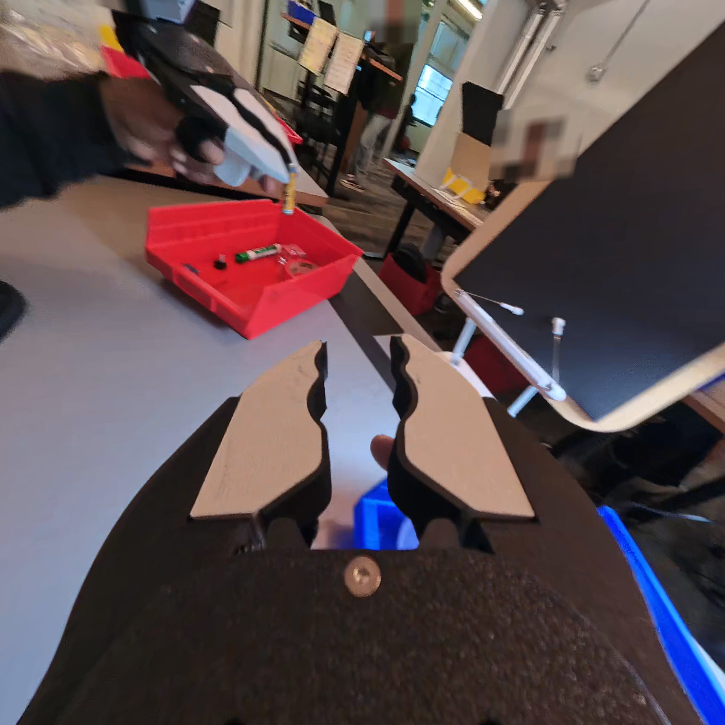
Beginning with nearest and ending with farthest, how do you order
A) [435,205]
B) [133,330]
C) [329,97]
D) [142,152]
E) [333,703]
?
[333,703], [142,152], [133,330], [435,205], [329,97]

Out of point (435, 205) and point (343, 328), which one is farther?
point (435, 205)

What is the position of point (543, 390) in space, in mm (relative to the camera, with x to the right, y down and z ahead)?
(229, 36, 386)

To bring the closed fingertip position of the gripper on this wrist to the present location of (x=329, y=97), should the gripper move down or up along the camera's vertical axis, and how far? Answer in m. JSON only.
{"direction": "up", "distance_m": 2.842}

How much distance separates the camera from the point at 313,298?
0.557 meters

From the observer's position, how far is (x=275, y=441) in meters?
0.078

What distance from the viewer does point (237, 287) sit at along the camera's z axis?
536 mm

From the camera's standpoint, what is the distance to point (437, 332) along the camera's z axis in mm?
2164

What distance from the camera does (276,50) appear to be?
14.914ft

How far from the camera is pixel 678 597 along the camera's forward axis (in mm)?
1333

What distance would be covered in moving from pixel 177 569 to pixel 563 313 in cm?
46.3

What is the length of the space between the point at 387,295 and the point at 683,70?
531 mm

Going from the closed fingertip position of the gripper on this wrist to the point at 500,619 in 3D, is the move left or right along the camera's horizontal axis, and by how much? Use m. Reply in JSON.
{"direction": "right", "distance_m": 0.021}

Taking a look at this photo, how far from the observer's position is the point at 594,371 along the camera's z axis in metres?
0.365

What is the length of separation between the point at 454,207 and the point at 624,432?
198.6cm

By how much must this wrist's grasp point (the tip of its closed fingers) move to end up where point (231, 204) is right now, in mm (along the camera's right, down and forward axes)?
(-227, -266, 384)

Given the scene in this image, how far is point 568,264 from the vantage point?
40.5cm

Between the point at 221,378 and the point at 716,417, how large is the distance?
5.175 ft

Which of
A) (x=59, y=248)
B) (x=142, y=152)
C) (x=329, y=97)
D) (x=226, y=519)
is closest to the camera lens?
(x=226, y=519)

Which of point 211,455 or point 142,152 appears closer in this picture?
point 211,455

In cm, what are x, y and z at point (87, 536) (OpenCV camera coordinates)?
(-22.3, 14.2, 24.7)

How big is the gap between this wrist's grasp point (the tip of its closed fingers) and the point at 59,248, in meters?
0.559

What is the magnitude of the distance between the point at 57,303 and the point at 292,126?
4084mm

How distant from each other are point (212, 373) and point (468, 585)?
411 mm

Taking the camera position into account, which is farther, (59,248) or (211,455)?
(59,248)

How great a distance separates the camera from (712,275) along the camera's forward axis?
32.1 cm

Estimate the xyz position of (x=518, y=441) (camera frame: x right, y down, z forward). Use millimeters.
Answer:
(40, 20, 78)
